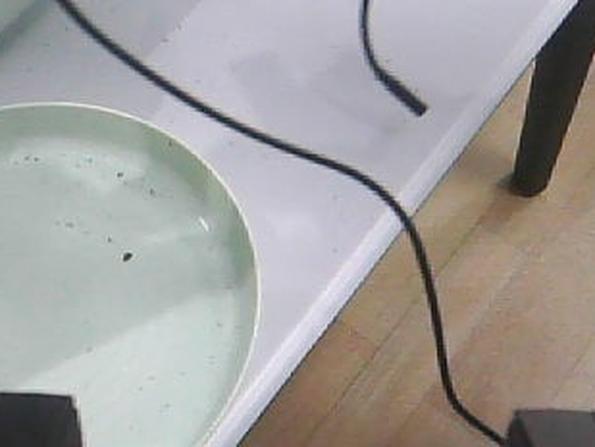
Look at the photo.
measured depth of the surface at (380, 108) (centimeters): 43.4
viewer distance to the surface at (56, 374) (centimeters): 37.1
the surface at (466, 328) camera distance (centimeters): 119.9
distance camera to the surface at (590, 332) (centimeters): 119.3
the surface at (466, 328) → the surface at (590, 332) length (centimeters): 15.4
the surface at (133, 276) z-depth (centimeters): 39.0
